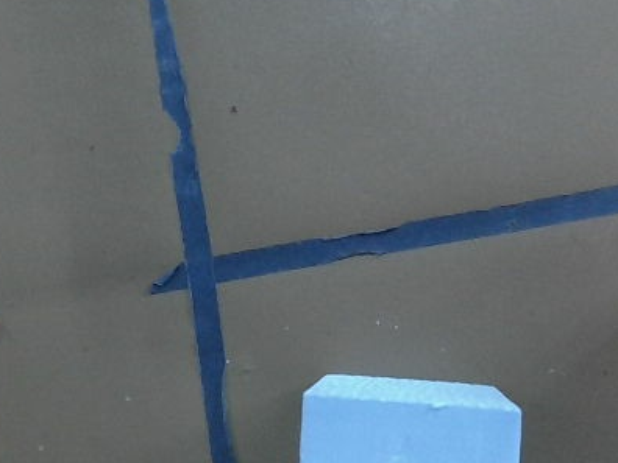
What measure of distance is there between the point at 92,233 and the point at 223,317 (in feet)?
0.19

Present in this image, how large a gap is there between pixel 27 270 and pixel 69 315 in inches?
0.91

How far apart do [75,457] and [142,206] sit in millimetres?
92

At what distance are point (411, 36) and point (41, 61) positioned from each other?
138mm

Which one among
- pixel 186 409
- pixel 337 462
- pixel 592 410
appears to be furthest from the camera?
pixel 186 409

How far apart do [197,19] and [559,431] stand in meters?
0.20

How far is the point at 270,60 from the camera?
0.27 metres

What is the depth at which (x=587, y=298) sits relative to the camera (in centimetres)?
24.3

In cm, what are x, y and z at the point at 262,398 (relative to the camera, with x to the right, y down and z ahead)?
(-1.6, 5.9, 25.7)

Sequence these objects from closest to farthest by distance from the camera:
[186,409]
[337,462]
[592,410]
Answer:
1. [337,462]
2. [592,410]
3. [186,409]

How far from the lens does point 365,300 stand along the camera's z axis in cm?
25.5

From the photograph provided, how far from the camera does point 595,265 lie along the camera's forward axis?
0.24m

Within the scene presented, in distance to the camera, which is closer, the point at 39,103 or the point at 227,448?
the point at 227,448

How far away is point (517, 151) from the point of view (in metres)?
0.25

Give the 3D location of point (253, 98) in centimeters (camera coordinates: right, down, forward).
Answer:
(-2.0, -4.9, 26.7)

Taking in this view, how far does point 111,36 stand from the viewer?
27.6cm

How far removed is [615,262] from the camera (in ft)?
0.80

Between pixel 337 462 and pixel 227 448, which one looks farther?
pixel 227 448

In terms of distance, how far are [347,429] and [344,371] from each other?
2.37 inches

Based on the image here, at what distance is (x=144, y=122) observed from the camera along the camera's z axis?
0.27m

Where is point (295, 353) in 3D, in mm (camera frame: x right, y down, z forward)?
(-5, 43, 256)

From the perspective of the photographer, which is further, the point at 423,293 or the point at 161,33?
the point at 161,33

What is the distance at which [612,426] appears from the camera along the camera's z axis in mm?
238
